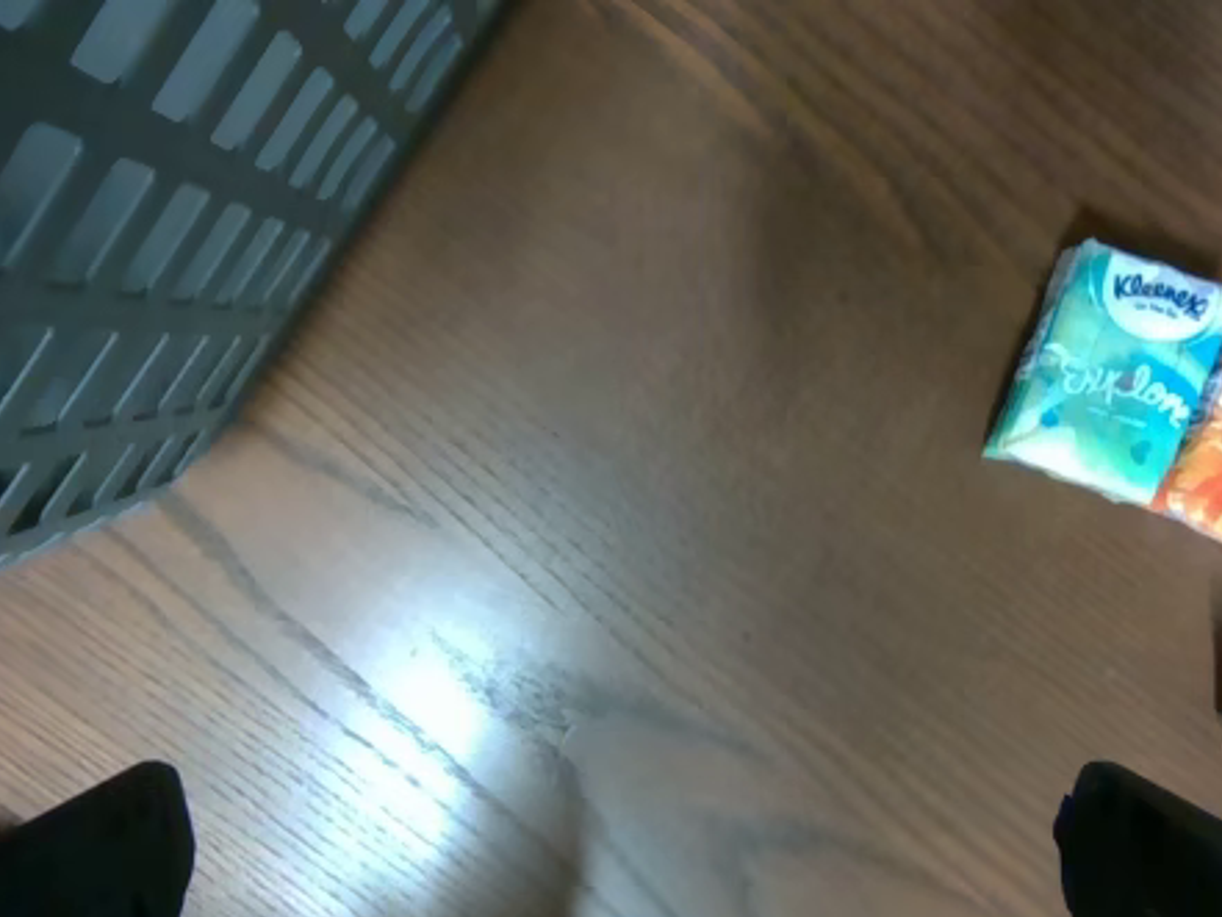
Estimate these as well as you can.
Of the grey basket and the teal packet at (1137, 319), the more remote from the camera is the teal packet.
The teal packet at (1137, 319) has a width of 2.1 inches.
